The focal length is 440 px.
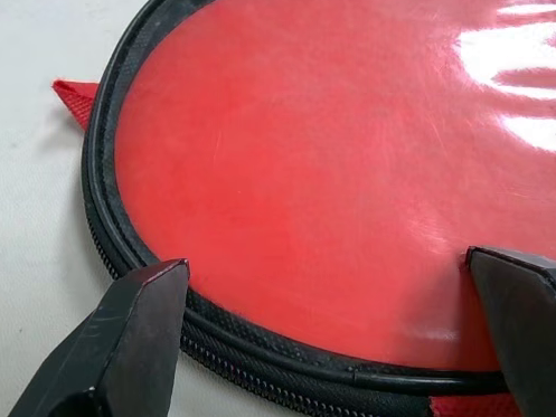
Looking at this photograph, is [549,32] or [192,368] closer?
[192,368]

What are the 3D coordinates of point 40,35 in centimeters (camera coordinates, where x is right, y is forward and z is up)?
(-9.6, 18.0, 7.0)

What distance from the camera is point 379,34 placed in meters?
0.148

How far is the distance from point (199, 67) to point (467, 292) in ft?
0.339

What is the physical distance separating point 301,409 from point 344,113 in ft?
0.270

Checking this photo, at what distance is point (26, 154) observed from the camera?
145mm

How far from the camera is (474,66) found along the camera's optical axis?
138mm

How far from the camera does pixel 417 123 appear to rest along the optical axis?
0.127 meters

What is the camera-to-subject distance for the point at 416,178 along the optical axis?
4.64 inches

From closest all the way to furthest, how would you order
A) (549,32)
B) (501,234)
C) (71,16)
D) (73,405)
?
(73,405) < (501,234) < (549,32) < (71,16)

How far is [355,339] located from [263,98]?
77mm

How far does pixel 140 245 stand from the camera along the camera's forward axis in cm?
10.6

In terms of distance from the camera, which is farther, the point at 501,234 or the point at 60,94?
the point at 60,94

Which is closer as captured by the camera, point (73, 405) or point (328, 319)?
point (73, 405)

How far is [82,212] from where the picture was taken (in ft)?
0.437

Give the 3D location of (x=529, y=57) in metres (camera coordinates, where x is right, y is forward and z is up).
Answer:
(0.080, 0.138, 0.048)

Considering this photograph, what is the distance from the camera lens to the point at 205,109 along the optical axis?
13.3 cm

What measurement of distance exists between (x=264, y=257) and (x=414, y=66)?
0.080m

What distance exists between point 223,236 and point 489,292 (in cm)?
6.2

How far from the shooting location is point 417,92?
0.437 ft

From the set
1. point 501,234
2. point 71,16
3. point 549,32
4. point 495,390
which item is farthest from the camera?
point 71,16

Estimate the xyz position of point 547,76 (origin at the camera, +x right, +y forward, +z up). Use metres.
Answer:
(0.082, 0.134, 0.040)

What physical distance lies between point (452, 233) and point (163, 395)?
0.076 meters
